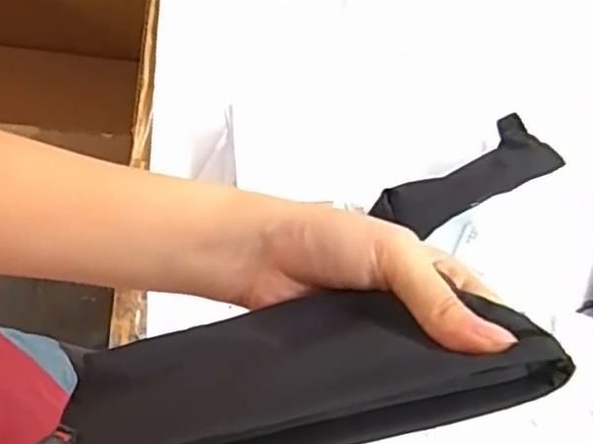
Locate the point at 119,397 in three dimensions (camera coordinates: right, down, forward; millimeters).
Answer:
(-73, 72, 266)

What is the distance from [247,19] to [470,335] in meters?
0.52

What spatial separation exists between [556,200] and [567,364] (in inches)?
17.79

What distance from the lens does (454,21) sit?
2.371 ft

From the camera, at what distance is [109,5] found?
132.8 centimetres

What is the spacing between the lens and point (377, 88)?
693mm

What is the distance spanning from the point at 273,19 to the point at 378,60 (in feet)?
0.36

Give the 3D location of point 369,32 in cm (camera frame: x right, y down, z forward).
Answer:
(6.4, -17.7, 70.4)

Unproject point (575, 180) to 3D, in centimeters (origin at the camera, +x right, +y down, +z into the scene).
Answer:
(24.6, -3.2, 68.4)

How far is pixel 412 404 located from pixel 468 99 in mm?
498

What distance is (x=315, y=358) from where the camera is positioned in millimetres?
262

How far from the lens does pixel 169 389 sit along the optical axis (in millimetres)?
262

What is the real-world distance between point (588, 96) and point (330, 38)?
248mm

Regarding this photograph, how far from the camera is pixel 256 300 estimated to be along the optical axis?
0.31 meters

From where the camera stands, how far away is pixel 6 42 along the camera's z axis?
1.38 m

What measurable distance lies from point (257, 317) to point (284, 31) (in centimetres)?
46.6

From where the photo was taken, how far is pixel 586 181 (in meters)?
0.69

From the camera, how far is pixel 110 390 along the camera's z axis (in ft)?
0.89
